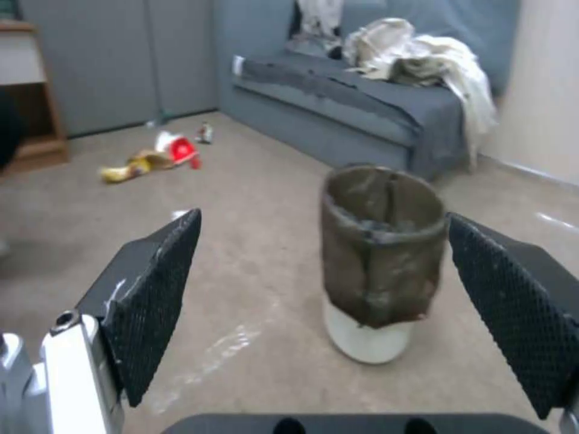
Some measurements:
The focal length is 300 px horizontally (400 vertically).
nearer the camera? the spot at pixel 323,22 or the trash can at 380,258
The trash can at 380,258 sits closer.

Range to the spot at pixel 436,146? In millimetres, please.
Depth: 1101 millimetres.

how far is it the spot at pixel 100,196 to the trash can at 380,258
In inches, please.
Estimated: 40.8 inches.

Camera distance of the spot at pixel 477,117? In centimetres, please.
The camera is 122.0 centimetres from the spot at pixel 477,117.

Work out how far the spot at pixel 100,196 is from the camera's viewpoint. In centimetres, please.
The spot at pixel 100,196 sits about 107.2 centimetres away.

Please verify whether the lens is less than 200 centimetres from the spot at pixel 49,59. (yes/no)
Yes.

